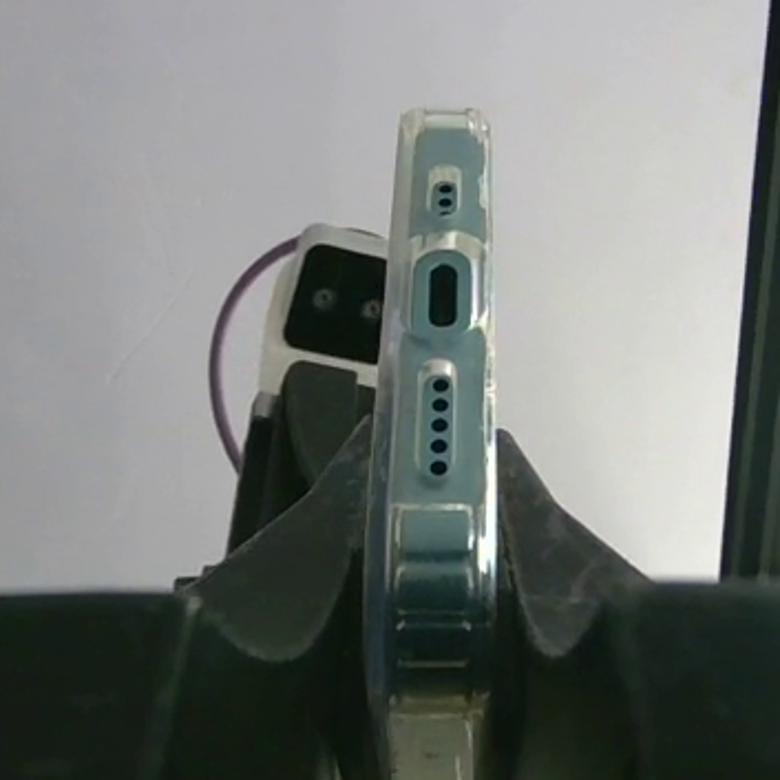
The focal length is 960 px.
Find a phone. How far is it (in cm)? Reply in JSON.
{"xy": [431, 555], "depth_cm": 8.7}
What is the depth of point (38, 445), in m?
0.81
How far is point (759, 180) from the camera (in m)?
2.82
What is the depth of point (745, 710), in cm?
3.2
